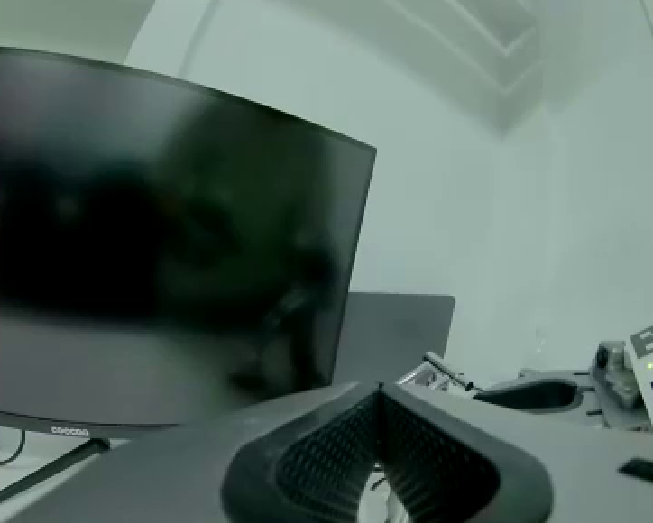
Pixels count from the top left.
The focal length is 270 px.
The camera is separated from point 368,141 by 55 cm.
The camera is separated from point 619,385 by 11 cm.
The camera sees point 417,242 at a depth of 64 cm.
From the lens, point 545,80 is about 62 cm away.
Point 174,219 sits 24 cm from the camera.
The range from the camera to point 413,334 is 60 cm.
